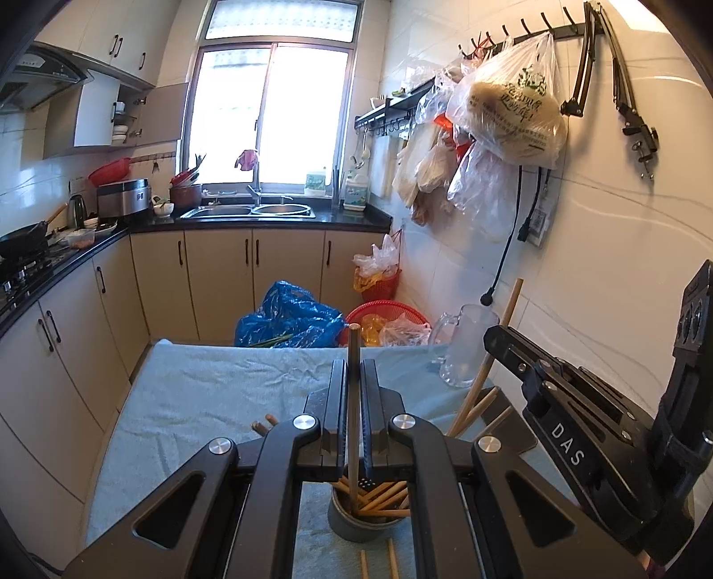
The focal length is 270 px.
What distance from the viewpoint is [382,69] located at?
1416 millimetres

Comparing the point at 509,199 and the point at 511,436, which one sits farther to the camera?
the point at 509,199

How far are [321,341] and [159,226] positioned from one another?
1.119 metres

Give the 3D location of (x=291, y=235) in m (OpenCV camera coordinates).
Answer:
(-0.315, -0.309, 1.330)

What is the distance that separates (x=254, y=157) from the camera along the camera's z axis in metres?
1.399

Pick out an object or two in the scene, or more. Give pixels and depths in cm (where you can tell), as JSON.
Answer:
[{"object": "blue towel", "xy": [201, 401], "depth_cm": 37.9}, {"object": "holder", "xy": [363, 519]}, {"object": "dark chopstick", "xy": [353, 356], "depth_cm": 11.8}]

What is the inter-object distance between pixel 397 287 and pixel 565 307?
35.90 inches

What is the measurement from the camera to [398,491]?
223 millimetres

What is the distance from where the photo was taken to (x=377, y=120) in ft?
4.216

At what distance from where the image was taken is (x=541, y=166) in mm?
482

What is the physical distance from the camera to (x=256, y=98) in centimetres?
145.6

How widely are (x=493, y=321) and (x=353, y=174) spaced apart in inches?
57.88

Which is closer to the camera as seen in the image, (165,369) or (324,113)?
(165,369)

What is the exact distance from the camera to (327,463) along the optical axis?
0.209 ft

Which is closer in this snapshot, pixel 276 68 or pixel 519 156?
pixel 519 156

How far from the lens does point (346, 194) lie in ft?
5.588

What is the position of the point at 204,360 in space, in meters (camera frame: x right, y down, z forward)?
(-0.291, 0.125, 0.465)

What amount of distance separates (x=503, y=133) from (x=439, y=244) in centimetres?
57.4
